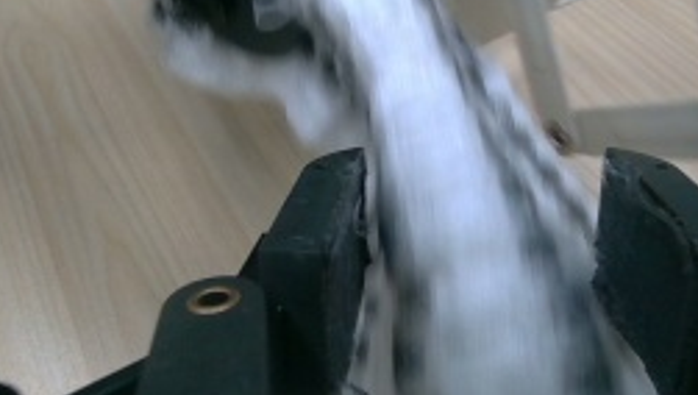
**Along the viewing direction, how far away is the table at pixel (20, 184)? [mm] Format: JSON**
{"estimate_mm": 229}

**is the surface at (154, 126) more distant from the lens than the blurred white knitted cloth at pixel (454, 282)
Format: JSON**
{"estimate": true}

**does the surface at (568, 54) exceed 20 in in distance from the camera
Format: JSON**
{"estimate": false}

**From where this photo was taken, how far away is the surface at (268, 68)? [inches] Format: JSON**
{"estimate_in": 5.7}

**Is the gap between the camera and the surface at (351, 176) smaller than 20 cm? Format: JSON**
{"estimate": true}

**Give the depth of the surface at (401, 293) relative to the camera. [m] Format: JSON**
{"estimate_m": 0.114}

